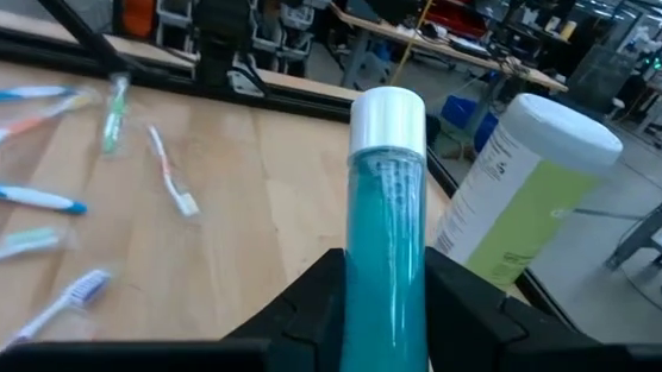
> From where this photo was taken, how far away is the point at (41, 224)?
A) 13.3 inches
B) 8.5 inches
A
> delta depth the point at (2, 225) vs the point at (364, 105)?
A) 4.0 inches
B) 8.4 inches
B
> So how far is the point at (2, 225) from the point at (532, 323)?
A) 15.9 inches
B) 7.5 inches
A
